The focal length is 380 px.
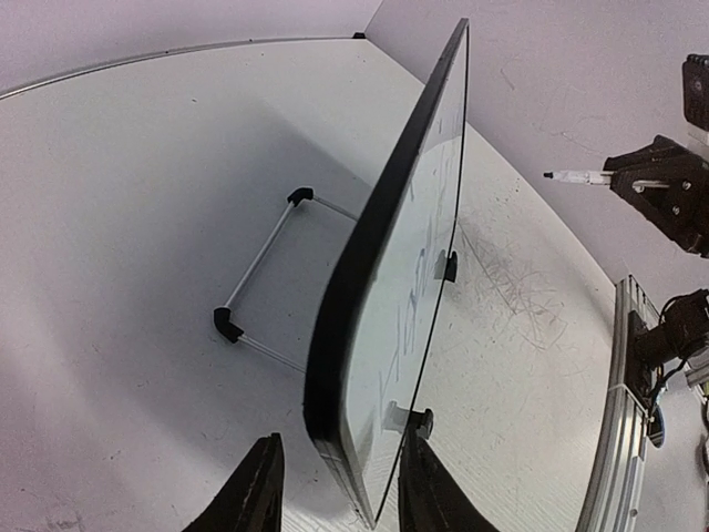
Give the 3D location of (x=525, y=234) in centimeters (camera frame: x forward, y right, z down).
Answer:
(51.3, 26.7, -3.6)

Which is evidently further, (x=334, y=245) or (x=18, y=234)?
(x=334, y=245)

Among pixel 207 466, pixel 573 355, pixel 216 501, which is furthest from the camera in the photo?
pixel 573 355

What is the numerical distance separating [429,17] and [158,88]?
0.546 m

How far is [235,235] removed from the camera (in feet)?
0.953

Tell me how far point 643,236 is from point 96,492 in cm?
82.6

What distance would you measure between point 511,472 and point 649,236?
0.549 meters

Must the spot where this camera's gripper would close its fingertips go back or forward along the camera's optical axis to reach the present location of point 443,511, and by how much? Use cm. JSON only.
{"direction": "back", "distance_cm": 3.6}

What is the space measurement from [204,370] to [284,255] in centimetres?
11.6

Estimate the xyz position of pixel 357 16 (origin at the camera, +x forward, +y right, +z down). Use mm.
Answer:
(651, 25, -487)

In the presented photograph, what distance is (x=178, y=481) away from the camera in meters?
0.178

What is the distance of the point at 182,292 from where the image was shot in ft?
0.803

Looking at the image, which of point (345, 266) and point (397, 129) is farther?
point (397, 129)

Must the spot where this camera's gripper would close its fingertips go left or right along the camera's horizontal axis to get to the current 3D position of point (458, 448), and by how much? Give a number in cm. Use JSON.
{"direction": "right", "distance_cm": 9.1}

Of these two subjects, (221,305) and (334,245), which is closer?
(221,305)

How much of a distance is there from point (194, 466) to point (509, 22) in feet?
2.491

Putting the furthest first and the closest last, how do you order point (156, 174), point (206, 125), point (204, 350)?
point (206, 125), point (156, 174), point (204, 350)

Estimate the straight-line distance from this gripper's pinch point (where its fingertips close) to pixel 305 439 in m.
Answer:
0.151

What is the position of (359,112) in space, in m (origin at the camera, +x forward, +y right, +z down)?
(0.487, 0.020, -0.199)

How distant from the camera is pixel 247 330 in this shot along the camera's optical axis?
0.252m

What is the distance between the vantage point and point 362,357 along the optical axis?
66 mm

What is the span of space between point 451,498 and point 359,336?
39 mm

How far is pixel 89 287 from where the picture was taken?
212 millimetres

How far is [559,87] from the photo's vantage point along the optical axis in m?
0.547

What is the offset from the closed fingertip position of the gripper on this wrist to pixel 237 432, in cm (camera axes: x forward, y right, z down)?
(11.7, -6.7, 5.6)

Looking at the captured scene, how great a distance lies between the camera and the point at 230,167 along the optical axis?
328 millimetres

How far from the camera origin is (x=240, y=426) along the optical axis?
0.213m
